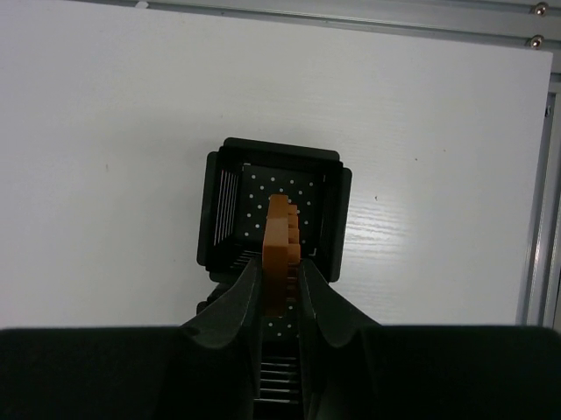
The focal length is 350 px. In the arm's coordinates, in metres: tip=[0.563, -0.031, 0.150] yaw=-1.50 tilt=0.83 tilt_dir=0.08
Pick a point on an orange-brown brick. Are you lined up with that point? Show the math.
Orange-brown brick: pixel (280, 234)
Where the gripper would land if it went straight down: (280, 264)
Error right in the picture ≈ 0.000 m
Error up in the picture ≈ 0.013 m
Picture right, in the arm's axes = (cos(yaw), sin(yaw)) = (cos(-1.50), sin(-1.50)) = (0.071, -0.997)
Picture up, in the arm's axes = (-sin(yaw), cos(yaw)) = (0.997, 0.071)
Move = error right * picture right + error up * picture up = 0.000 * (0.071, -0.997) + 0.013 * (0.997, 0.071) = (0.013, 0.001) m
New position = tip + move = (0.563, -0.031) + (0.013, 0.001) = (0.576, -0.030) m
Distance to move = sqrt(0.013^2 + 0.001^2) = 0.013 m
Lined up (within 0.02 m)? 0.013 < 0.02, so yes
